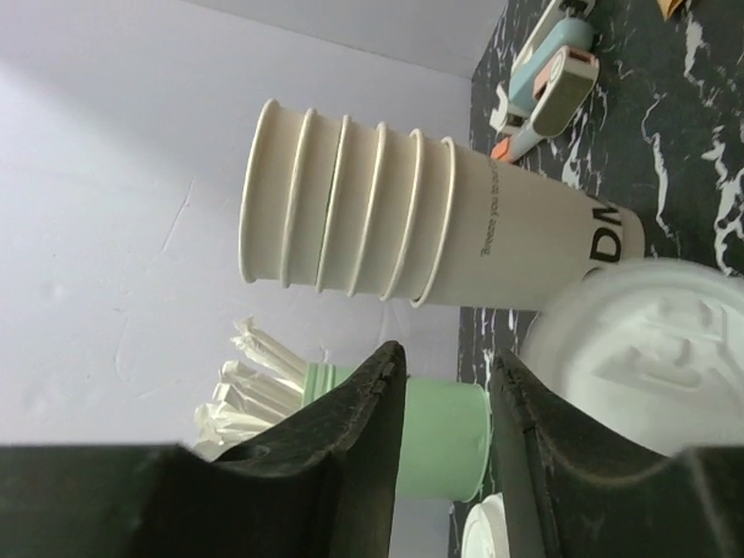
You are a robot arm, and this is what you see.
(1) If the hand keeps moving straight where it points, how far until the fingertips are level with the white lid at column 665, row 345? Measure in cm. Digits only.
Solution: 1.9
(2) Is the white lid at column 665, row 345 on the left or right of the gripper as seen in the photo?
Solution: right
